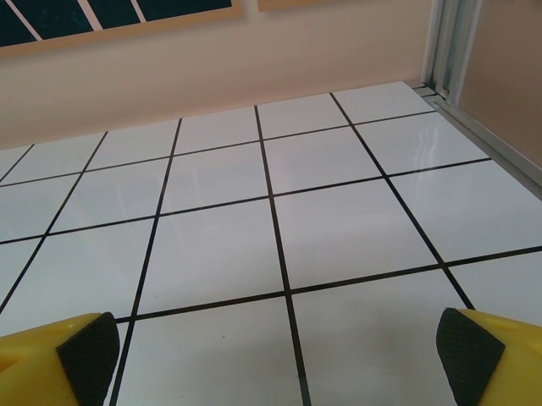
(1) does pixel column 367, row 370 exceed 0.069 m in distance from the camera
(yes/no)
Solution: yes
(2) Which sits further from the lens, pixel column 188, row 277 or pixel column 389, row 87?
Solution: I'd go with pixel column 389, row 87.
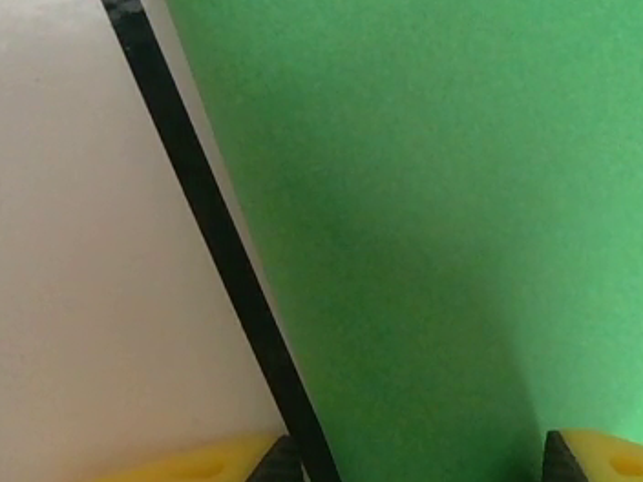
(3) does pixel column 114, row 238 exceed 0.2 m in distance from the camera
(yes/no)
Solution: no
